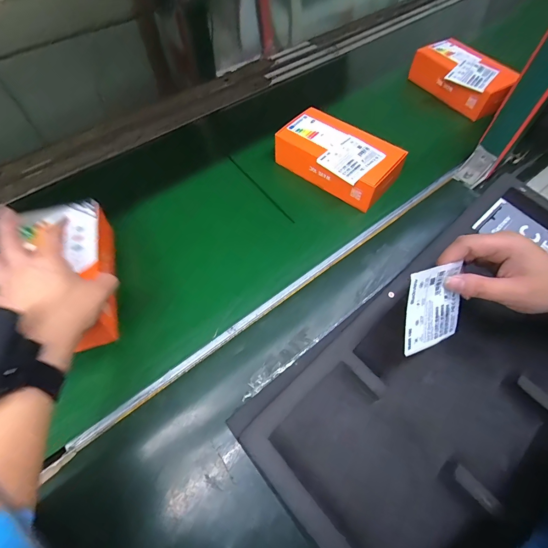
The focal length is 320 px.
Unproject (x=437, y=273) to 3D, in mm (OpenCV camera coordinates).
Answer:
(147, 0, 285)

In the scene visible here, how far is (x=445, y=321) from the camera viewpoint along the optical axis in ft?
1.02

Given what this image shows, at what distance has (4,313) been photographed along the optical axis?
0.740 ft

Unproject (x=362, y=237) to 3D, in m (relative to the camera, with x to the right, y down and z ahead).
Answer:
(0.133, -0.055, 0.473)

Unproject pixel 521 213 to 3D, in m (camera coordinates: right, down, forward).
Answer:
(0.325, -0.080, 0.415)

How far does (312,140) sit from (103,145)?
40.1 centimetres

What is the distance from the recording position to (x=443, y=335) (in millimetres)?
316

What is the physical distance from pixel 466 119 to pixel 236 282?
556 millimetres

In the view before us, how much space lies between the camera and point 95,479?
1.026 ft

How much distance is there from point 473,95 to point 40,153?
808 millimetres

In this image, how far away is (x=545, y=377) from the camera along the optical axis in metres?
0.33

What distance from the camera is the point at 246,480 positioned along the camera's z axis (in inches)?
12.89

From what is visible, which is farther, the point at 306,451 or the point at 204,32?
the point at 204,32

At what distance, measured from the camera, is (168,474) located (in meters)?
0.32

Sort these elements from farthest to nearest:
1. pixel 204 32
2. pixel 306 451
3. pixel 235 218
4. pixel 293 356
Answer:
pixel 204 32, pixel 235 218, pixel 293 356, pixel 306 451

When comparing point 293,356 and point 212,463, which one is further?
point 293,356

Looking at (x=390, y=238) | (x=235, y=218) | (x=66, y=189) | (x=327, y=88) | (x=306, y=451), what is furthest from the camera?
(x=66, y=189)

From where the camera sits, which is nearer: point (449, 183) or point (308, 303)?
point (308, 303)

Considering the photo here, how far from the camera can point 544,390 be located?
31.8cm

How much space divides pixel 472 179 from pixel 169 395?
55.8cm

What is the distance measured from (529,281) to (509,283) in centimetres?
1.4

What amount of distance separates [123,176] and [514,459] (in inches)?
46.32

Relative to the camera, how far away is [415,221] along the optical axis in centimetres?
48.3
